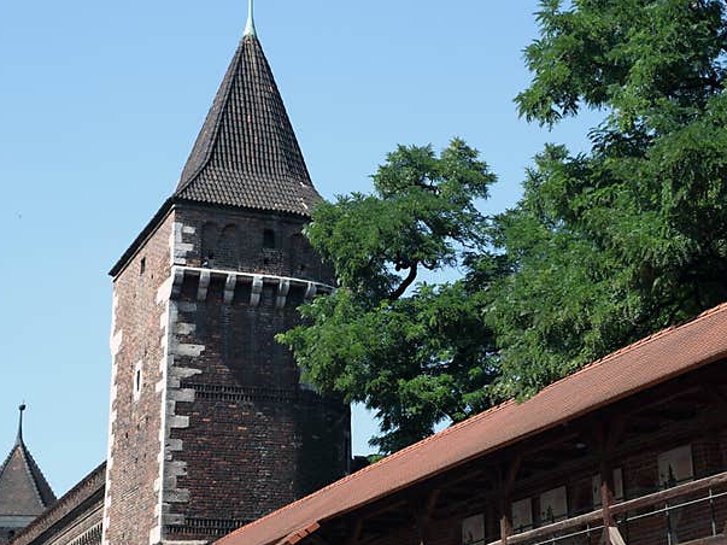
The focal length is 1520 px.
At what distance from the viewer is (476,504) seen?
58.8 feet

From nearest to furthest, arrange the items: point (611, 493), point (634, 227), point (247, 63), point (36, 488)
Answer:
point (611, 493) < point (634, 227) < point (247, 63) < point (36, 488)

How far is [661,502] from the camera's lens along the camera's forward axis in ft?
48.7

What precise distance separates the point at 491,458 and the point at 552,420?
1.86 metres

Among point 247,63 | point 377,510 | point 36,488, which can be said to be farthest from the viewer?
point 36,488

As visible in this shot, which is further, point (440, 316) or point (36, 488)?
point (36, 488)

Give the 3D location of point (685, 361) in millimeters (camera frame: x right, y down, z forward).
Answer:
(2777, 765, 13070)

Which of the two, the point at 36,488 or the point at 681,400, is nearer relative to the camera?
the point at 681,400

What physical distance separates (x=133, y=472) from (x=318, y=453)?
371 cm

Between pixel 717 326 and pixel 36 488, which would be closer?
pixel 717 326

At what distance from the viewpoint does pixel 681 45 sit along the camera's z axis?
22979 millimetres

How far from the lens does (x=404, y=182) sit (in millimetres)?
31340

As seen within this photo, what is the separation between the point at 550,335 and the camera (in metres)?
22.3

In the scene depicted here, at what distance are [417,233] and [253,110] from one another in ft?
18.2

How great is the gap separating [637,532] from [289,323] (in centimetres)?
1607

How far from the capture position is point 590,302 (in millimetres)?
21895

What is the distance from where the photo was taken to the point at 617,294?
21.5 meters

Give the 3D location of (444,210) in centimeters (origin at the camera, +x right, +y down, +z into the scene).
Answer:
(164, -126, 3089)

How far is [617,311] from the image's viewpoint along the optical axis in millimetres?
21321

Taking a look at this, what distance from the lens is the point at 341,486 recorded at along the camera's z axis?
72.9 ft

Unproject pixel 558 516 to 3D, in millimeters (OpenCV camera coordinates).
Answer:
(2144, 2682, 16674)

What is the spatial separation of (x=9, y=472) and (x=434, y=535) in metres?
37.9

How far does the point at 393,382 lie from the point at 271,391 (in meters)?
2.61
